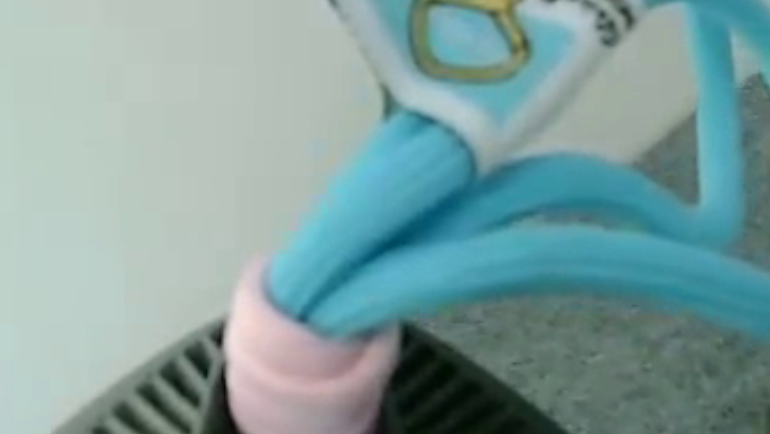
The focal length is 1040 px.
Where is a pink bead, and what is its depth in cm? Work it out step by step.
Pixel: (307, 391)
Edge pixels: (227, 375), (377, 420)
Apparent size = √((377 − 227)² + (420 − 375)²) = 157 px
Real size ≈ 1.6 cm
Depth = focal length × real size ÷ apparent size = 1040 × 1.6 ÷ 157 = 10.6 cm
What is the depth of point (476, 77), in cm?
9.6
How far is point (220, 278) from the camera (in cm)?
56.5
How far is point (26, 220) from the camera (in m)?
0.508
